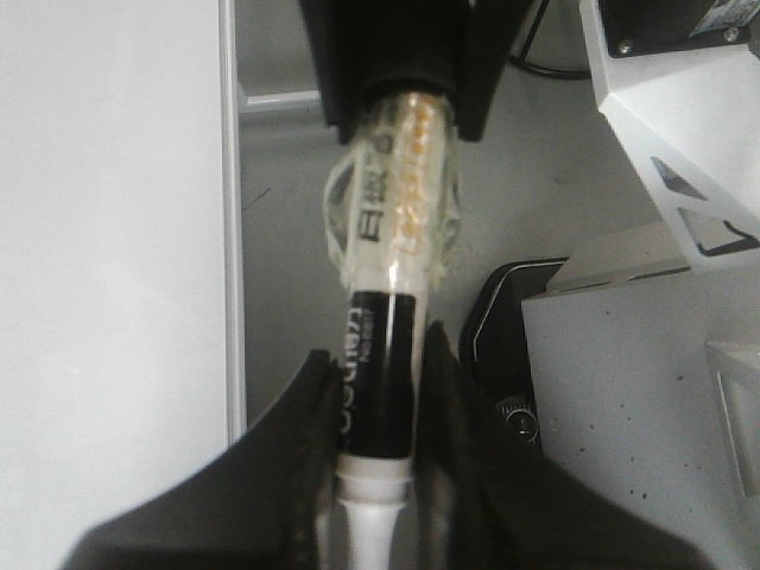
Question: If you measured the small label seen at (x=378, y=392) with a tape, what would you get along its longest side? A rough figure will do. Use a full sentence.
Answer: Taking its longest dimension, the small label seen at (x=378, y=392) measures about 0.03 meters.

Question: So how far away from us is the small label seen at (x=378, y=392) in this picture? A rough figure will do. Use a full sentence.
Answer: The range from the camera to the small label seen at (x=378, y=392) is 0.11 meters.

